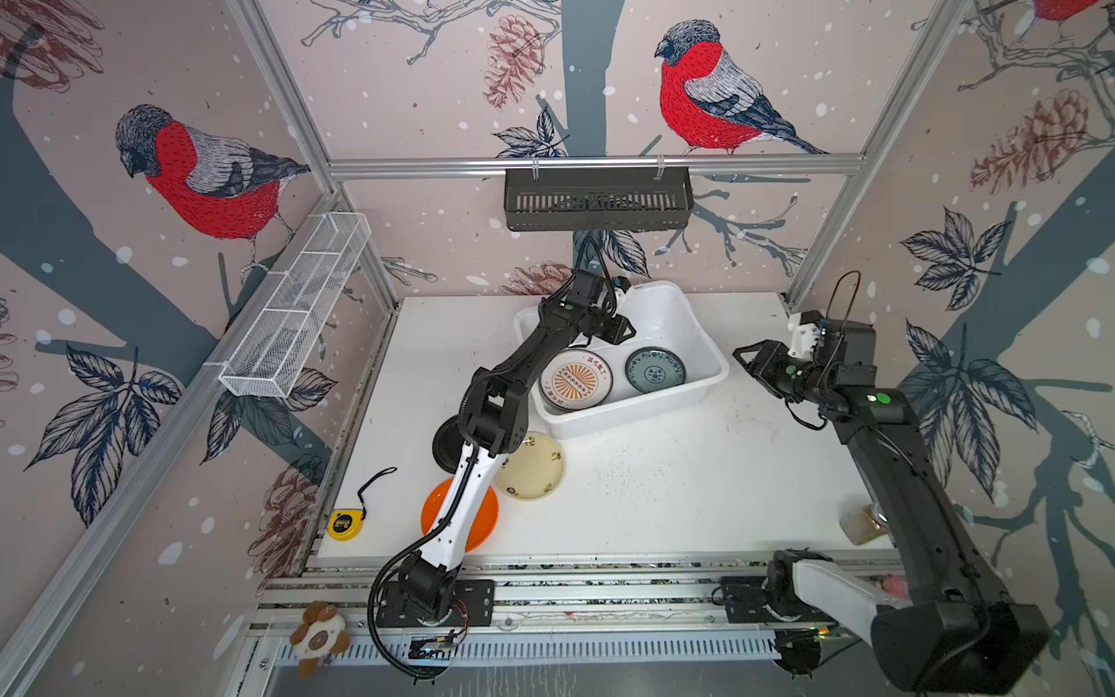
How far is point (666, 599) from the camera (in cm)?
76.3
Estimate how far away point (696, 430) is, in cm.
98.1
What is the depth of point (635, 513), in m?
0.851
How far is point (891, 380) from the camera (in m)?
0.877
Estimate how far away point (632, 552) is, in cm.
80.9
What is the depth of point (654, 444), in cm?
95.1
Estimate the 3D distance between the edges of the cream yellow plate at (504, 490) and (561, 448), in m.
0.147
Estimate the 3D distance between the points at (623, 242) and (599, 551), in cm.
75.3
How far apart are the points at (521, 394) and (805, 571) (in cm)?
49.5
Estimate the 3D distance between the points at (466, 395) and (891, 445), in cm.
51.7
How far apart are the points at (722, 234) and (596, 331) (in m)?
0.483
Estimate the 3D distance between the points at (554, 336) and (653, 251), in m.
0.546
